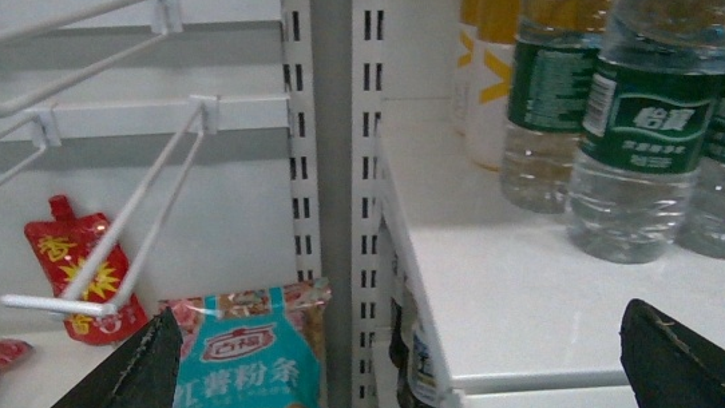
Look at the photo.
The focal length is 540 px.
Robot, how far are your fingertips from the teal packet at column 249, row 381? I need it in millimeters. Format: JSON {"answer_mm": 426}
